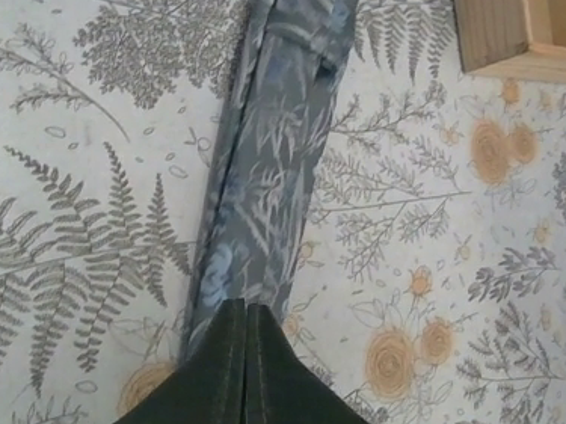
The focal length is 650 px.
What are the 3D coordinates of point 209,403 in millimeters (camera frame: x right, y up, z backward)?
(-10, -26, -87)

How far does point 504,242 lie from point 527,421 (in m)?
0.125

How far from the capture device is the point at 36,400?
0.840 feet

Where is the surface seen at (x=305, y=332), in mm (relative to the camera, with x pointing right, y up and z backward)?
(12, -64, -342)

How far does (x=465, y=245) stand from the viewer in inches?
16.88

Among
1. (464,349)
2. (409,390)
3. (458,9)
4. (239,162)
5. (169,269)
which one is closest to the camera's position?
(169,269)

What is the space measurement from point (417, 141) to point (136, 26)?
192 millimetres

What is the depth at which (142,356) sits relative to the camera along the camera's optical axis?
0.938 ft

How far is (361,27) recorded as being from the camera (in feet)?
1.292

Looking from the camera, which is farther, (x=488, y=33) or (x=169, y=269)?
(x=488, y=33)

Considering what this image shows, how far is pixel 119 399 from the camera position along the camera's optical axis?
0.277 metres

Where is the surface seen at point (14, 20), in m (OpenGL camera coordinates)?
(-0.113, 0.080, -0.270)

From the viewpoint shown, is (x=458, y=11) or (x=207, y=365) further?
(x=458, y=11)

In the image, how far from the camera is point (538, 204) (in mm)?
485

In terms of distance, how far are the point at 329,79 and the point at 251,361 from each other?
0.941ft

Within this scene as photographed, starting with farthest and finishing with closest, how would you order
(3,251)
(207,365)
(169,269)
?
(169,269) > (3,251) > (207,365)

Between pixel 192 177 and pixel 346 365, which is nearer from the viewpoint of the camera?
pixel 192 177

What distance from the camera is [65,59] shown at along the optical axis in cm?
28.1

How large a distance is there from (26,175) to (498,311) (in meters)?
0.319

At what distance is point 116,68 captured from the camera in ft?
0.969

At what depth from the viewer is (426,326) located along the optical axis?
39.8 cm

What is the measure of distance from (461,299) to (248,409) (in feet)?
1.164

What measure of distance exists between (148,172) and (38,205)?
0.053 metres
